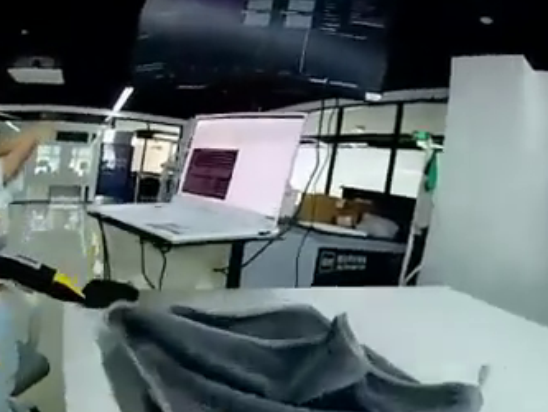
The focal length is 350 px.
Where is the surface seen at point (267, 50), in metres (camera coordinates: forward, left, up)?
(0.707, 0.017, 0.345)

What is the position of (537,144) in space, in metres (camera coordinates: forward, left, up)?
(2.278, -2.161, 0.664)

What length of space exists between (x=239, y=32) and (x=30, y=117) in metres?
6.688

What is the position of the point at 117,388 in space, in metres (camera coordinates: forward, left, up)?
(0.292, 0.164, -0.176)

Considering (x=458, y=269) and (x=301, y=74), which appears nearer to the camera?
(x=301, y=74)

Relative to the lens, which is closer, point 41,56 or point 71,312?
point 71,312

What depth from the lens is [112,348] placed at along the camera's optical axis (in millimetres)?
370

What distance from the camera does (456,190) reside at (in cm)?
275.5

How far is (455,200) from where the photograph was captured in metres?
2.759

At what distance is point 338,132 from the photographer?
16.651 ft

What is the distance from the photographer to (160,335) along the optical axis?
0.357 metres

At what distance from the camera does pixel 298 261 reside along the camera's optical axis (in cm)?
248.9

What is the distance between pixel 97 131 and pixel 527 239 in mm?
6680

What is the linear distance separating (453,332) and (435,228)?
2437 mm

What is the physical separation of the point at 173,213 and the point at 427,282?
8.894ft

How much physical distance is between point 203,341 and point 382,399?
0.207 meters

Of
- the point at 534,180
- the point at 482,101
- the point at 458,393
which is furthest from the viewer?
the point at 482,101

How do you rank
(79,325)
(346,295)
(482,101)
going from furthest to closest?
(482,101)
(346,295)
(79,325)

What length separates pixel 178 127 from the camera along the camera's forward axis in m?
6.272

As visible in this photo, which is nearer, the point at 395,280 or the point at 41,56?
the point at 395,280

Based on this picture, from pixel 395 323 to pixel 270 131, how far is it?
0.487 metres

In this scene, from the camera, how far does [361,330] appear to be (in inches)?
22.60

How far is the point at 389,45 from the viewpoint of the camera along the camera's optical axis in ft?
2.129
